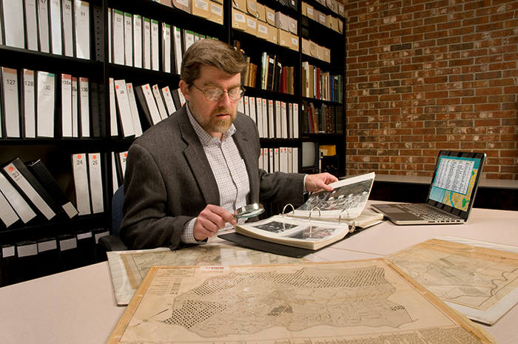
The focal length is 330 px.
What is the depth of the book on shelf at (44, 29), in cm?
153.2
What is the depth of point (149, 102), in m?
1.926
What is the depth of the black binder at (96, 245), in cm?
178.1
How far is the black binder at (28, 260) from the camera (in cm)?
153.6
